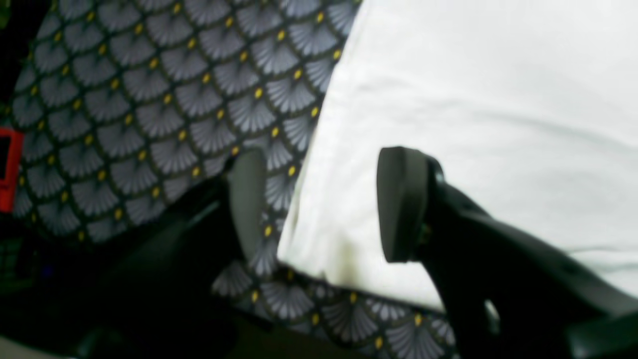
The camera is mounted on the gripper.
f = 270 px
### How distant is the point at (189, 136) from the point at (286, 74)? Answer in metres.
About 0.076 metres, straight-line.

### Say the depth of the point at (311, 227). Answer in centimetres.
It's 16.8 centimetres away.

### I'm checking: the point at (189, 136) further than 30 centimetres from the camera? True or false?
false

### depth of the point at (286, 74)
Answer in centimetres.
17.7 centimetres.

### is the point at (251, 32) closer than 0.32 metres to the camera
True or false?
true

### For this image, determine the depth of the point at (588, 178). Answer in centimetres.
The depth is 15.8 centimetres.

